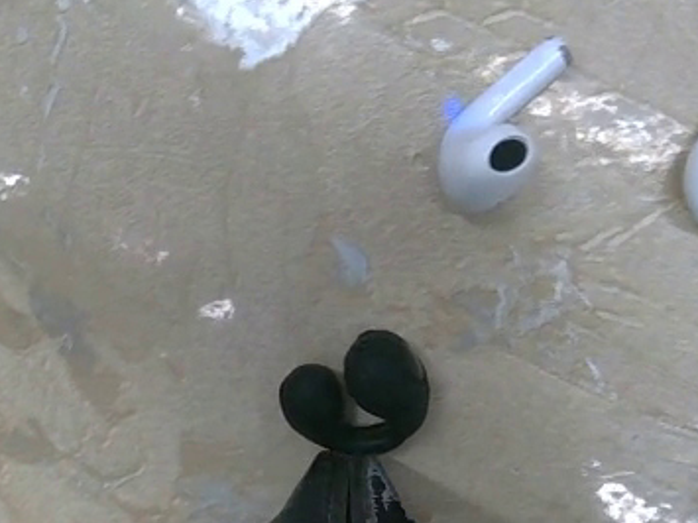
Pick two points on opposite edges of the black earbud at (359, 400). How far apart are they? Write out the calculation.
Physical size ≈ 2.6 cm
Endpoints: (299, 432), (421, 368)
Size in the image = √((421 - 299)² + (432 - 368)²) = 138 px
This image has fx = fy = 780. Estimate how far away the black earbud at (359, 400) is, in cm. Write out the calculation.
Distance from the camera = focal length × physical size / size in the image = 780 × 2.6 / 138 = 14.7 cm
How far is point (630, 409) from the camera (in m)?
0.142
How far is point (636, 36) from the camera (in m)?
0.129
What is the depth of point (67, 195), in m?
0.150
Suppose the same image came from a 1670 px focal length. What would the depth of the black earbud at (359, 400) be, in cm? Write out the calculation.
Distance from the camera = focal length × physical size / size in the image = 1670 × 2.6 / 138 = 31.5 cm
